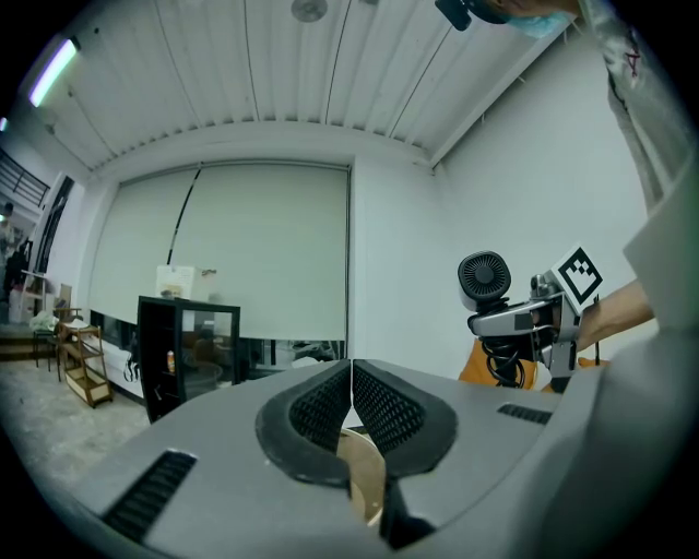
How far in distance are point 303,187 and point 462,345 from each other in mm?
2256

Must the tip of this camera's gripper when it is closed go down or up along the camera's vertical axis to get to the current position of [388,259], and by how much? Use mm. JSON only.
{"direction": "up", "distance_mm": 227}

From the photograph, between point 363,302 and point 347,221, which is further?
point 347,221

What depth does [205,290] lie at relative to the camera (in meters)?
0.937

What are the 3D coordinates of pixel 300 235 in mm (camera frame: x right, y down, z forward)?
(-464, -404, 1448)

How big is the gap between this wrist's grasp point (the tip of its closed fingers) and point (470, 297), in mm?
180

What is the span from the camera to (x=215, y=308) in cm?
79.3

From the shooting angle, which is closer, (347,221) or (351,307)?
(351,307)

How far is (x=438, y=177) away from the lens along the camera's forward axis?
172.9 cm

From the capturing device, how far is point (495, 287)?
0.592ft

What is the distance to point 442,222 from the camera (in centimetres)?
165.7

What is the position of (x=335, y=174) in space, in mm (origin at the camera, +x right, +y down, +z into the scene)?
(-176, -1175, 1656)

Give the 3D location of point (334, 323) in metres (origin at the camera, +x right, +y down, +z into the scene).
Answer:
(-0.146, 0.384, 1.394)

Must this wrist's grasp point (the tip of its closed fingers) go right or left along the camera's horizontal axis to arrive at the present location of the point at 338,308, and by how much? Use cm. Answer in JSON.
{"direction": "left", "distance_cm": 12.7}

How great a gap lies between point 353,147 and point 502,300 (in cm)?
195.7

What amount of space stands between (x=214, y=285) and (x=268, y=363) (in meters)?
0.843

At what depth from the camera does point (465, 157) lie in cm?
133.6

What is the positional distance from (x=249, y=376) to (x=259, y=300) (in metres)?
0.710

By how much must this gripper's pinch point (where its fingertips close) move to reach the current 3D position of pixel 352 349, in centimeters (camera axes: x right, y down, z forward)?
(-0.3, 51.0, 114.8)

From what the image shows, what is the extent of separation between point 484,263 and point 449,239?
1.741 metres

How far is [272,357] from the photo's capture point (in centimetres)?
135.0

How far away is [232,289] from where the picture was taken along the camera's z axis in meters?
1.228

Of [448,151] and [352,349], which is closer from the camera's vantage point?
[352,349]

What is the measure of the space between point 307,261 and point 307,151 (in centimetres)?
118.5

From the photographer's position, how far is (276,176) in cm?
148.7
